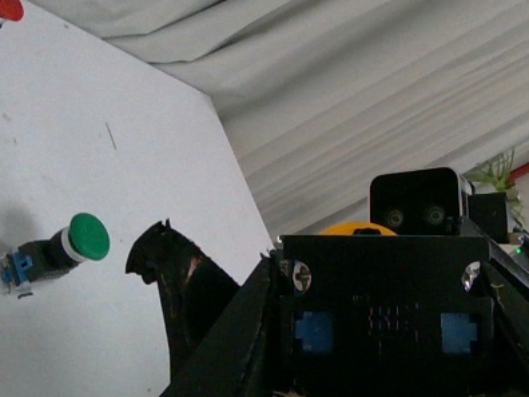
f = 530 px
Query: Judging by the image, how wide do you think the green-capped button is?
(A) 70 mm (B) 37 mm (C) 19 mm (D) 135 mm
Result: B
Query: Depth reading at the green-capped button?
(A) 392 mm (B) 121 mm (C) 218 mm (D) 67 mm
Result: A
